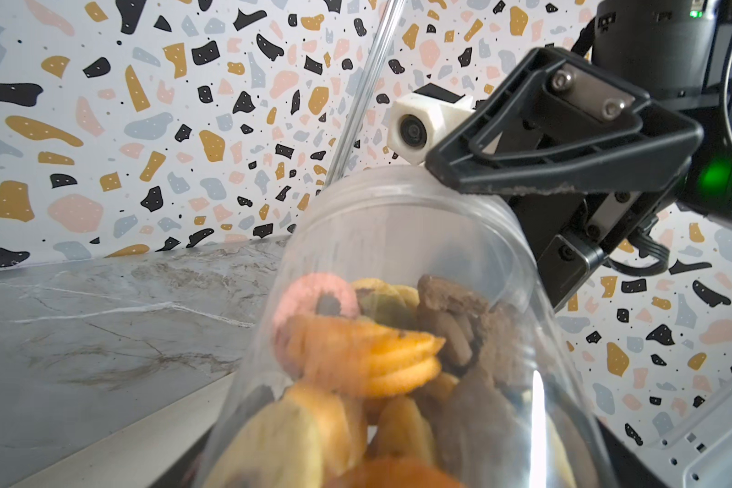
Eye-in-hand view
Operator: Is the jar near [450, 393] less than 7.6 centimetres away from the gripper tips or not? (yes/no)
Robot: Yes
